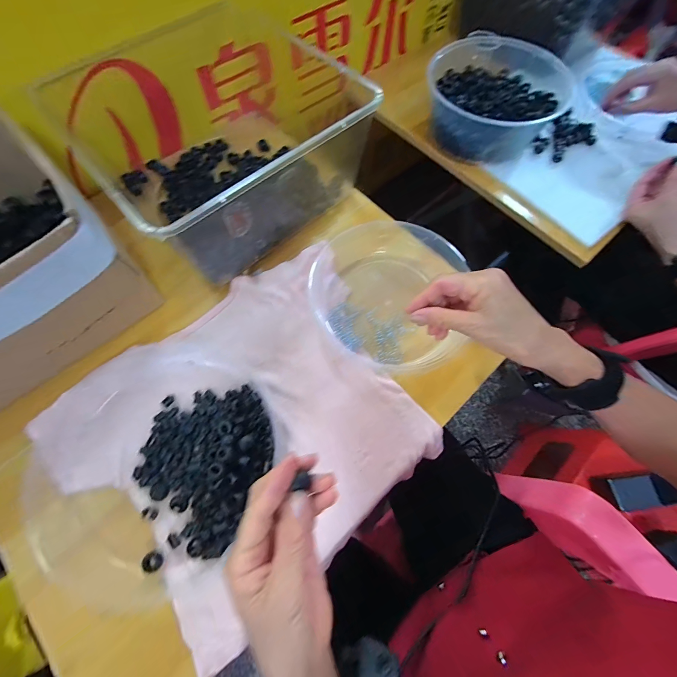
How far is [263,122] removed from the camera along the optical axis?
0.517m

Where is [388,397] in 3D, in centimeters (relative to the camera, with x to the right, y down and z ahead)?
(5.9, 7.0, 35.2)

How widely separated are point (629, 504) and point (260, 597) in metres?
0.644

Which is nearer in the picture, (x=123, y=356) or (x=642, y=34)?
(x=123, y=356)

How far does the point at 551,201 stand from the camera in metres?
0.582

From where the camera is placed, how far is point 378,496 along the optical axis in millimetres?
317

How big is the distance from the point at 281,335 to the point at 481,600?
1.228 feet

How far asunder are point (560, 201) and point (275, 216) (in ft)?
1.784

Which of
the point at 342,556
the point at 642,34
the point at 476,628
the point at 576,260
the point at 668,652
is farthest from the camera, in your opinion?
the point at 642,34

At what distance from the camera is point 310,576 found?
21.2 centimetres

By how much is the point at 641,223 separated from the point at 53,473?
0.872 metres

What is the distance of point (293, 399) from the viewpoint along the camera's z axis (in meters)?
0.343

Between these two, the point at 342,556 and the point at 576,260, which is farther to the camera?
the point at 576,260

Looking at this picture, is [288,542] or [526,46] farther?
[526,46]

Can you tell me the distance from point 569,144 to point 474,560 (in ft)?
2.357

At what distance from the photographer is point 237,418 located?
32.8 centimetres

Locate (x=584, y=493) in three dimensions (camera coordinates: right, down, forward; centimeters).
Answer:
(29.9, 18.8, 36.4)

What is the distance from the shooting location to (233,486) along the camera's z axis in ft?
0.972

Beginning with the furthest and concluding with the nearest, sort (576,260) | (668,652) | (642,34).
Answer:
(642,34) > (576,260) > (668,652)

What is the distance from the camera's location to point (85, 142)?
0.408m

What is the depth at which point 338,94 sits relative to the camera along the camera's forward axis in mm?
615

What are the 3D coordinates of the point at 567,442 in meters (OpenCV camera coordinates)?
(0.495, 0.224, 0.648)

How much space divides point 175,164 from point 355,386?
447mm
